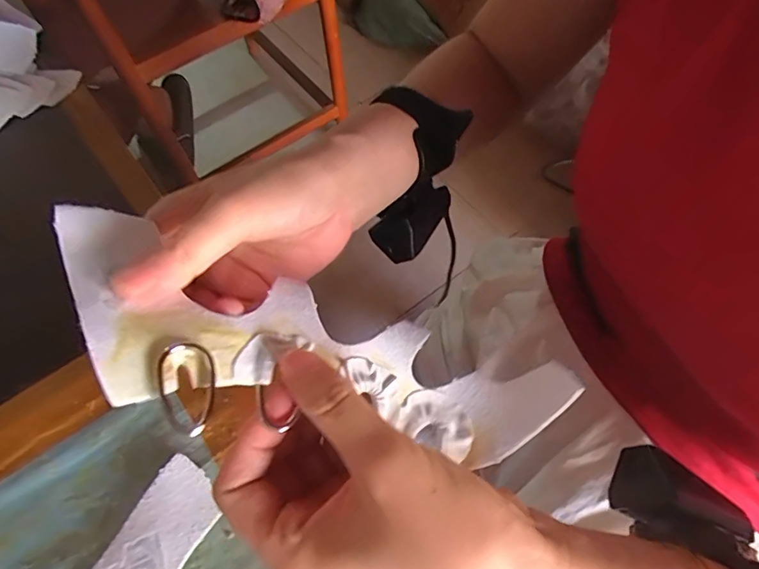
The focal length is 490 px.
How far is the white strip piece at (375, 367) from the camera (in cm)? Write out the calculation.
Edges: (53, 208), (582, 394)
Actual span ≈ 22.9 cm
Span in the image = √((582 − 53)² + (394 − 208)²) = 561 px
Distance = focal length × actual span ÷ span in the image = 490 × 22.9 ÷ 561 = 20.0 cm
